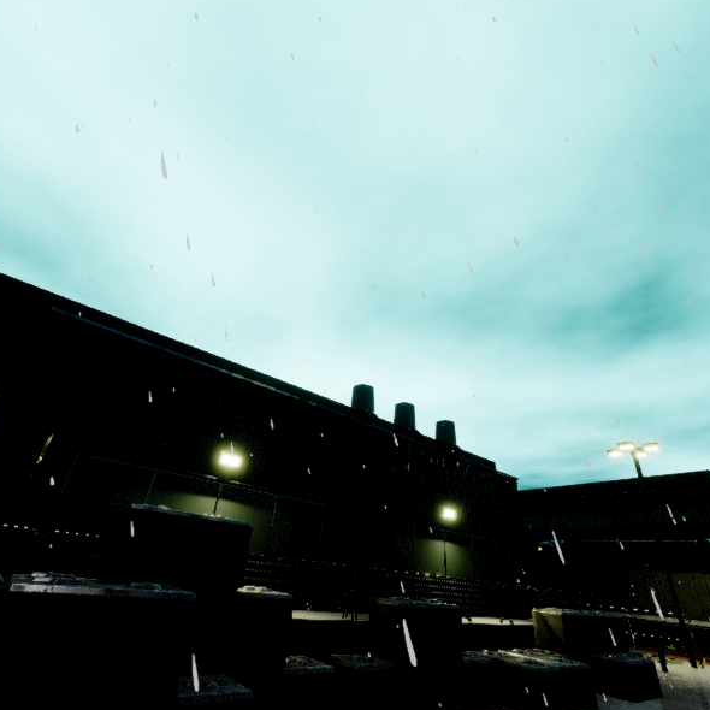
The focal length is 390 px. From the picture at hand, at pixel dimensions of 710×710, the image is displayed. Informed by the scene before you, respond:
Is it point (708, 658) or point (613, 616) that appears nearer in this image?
point (613, 616)

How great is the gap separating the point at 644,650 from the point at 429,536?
1761 centimetres

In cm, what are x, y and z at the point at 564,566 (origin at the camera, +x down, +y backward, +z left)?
(1802, -3202, -1749)

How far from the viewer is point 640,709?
30.3 feet

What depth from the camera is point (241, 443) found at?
9585mm

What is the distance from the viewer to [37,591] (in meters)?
3.83

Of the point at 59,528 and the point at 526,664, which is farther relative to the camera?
the point at 526,664

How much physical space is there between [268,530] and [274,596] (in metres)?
3.25

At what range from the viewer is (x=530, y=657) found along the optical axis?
9493 millimetres

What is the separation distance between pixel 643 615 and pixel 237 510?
28237 mm

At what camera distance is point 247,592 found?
601 centimetres

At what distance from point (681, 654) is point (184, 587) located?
27.9 metres

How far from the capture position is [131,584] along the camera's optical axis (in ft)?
15.3

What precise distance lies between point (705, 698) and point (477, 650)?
7.56 m

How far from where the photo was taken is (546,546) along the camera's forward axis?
107ft

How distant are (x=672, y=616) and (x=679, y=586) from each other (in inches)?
70.2

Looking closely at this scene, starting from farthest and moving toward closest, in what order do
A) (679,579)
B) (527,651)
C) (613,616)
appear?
(679,579)
(613,616)
(527,651)

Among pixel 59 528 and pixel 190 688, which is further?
pixel 59 528

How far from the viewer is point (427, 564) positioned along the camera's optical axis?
12.1 meters

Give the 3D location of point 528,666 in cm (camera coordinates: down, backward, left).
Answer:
(688, -830, -378)

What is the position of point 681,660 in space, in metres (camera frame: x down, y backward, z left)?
(15.90, -19.66, -16.74)

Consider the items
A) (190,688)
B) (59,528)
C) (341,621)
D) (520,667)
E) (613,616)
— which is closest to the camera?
(190,688)

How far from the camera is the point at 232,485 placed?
917 cm
